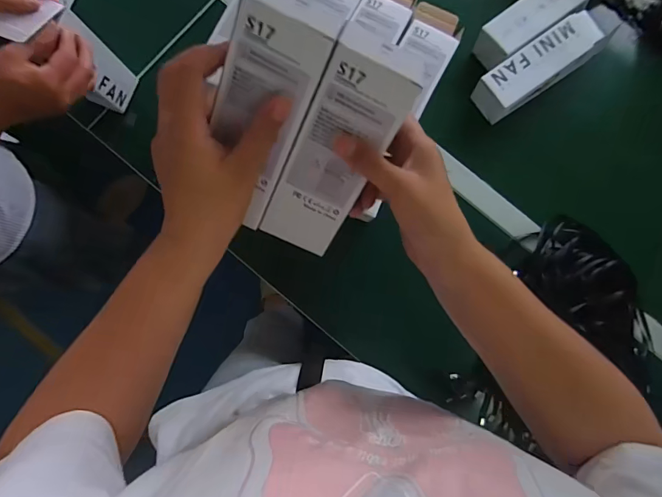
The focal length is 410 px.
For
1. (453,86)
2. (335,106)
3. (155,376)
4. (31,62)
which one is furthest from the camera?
(453,86)

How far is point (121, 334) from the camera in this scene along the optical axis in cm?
30.8

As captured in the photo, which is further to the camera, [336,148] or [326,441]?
[336,148]

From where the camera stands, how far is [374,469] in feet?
0.773

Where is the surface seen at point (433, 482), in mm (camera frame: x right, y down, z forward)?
(56, 127, 225)

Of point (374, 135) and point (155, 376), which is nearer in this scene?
point (374, 135)

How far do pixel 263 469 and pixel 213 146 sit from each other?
7.89 inches

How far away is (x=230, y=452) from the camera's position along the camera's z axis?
24.0cm

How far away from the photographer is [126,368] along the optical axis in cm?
30.8

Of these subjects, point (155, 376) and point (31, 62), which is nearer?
point (155, 376)

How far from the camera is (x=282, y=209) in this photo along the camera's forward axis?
1.142ft

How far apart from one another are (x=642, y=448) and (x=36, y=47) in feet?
2.241

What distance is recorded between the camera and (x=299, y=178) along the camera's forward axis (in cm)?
32.4

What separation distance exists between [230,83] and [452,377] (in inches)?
20.30

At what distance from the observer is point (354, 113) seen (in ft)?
0.924

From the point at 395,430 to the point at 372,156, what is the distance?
184 millimetres

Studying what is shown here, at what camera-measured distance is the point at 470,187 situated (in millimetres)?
639

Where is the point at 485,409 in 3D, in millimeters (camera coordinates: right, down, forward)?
(230, 237, 607)

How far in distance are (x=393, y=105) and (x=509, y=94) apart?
40.5 centimetres

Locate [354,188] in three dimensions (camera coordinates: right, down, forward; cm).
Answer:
(1.9, -4.8, 32.2)

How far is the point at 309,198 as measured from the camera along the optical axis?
1.102 feet

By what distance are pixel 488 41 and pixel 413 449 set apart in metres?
0.598

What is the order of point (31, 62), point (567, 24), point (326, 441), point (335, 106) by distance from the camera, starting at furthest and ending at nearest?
point (567, 24)
point (31, 62)
point (335, 106)
point (326, 441)
